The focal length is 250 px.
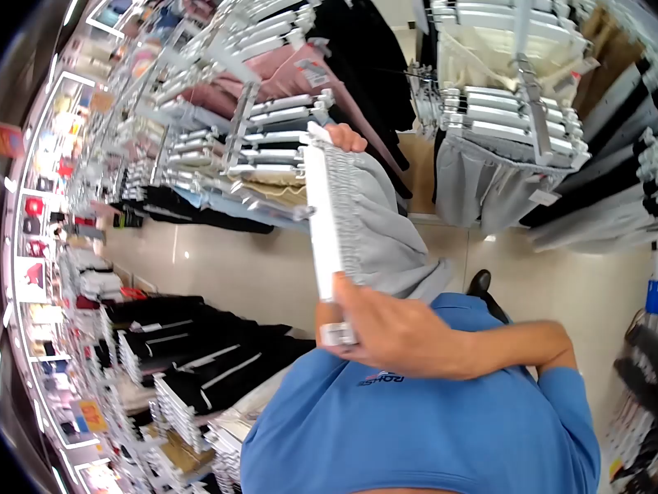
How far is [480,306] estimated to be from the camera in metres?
0.46

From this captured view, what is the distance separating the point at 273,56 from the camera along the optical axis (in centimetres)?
44.5

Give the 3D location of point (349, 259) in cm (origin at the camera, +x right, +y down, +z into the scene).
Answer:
(2.5, 1.5, 30.9)

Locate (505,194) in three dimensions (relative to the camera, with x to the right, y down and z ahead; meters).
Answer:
(0.459, -0.141, 0.536)

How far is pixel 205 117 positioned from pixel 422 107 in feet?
2.29

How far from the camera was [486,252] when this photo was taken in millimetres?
1320

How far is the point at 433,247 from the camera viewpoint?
4.567ft

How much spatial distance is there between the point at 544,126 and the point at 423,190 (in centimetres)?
113.3

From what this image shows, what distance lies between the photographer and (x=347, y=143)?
1.147 ft

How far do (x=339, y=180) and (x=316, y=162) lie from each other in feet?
0.13

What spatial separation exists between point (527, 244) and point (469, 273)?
0.41 meters

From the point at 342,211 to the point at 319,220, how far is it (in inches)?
2.01

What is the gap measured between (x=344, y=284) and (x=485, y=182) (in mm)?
567

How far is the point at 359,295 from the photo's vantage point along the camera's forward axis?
0.23m

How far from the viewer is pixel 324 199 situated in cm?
29.6

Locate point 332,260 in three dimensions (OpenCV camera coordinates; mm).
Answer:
(3, 14, 269)

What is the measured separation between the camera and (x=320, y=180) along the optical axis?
0.30 m

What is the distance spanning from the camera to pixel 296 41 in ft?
1.26
